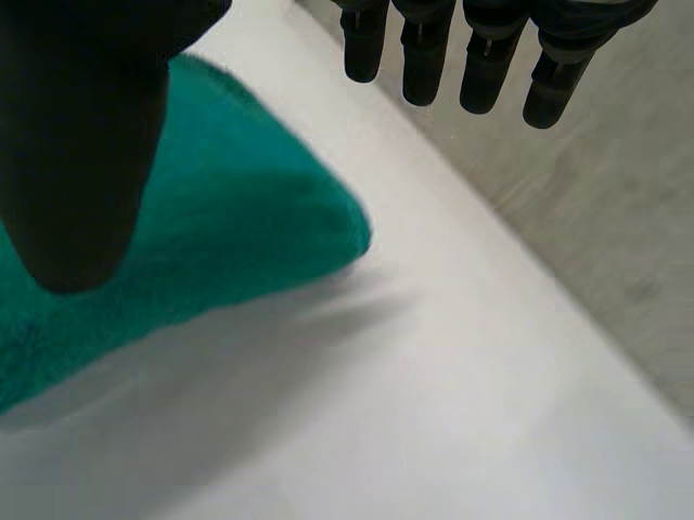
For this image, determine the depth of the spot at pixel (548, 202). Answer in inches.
23.6 in.

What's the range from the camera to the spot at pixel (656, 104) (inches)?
The spot at pixel (656, 104) sits about 20.1 in away.

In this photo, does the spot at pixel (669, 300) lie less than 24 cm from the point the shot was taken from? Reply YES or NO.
NO

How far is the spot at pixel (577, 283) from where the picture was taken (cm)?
The camera is 57.9 cm from the spot at pixel (577, 283).

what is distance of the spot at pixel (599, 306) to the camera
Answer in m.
That's 0.565 m.

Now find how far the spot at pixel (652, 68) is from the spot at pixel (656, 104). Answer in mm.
Somewhere around 43 mm.

